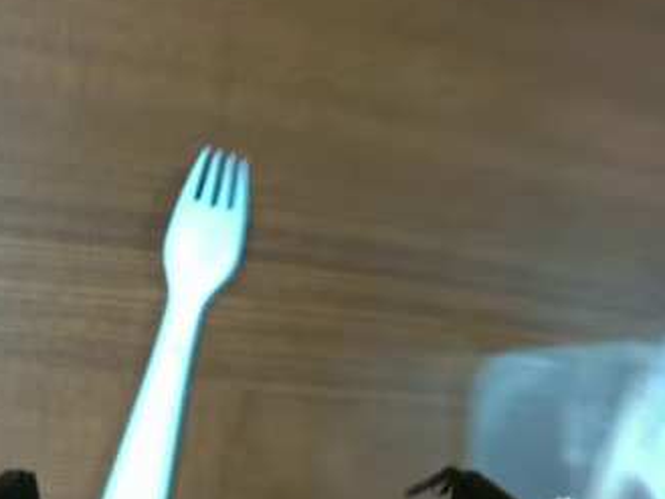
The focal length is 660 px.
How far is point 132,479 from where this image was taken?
217 millimetres

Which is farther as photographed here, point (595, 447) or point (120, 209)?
point (595, 447)

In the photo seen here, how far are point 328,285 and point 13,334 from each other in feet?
0.380

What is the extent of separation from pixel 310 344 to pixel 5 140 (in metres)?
0.133

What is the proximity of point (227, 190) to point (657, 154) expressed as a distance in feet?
0.672

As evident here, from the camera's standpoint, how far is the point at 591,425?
28.7cm

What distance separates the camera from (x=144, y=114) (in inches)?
9.36

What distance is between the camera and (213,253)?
23.0 cm

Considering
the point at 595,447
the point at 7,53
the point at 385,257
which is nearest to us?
the point at 7,53

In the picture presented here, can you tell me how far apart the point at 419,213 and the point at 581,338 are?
90 millimetres

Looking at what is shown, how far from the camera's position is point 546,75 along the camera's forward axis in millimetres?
306

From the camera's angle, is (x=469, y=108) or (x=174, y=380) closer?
(x=174, y=380)

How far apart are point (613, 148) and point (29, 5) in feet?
0.830

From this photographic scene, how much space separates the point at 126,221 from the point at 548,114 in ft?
0.621

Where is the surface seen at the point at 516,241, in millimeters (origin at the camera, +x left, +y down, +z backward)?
(-76, -3, -287)

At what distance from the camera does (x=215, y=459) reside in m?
0.229

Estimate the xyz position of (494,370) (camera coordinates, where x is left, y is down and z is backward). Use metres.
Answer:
(-0.064, 0.049, -0.275)

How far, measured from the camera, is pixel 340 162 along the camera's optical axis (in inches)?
10.37

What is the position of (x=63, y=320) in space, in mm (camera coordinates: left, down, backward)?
(93, 24, -217)

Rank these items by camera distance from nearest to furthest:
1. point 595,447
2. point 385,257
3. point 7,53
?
point 7,53 < point 385,257 < point 595,447

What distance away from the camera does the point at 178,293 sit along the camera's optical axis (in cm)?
22.9

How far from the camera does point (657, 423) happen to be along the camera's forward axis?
0.299 m

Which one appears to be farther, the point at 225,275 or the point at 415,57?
the point at 415,57
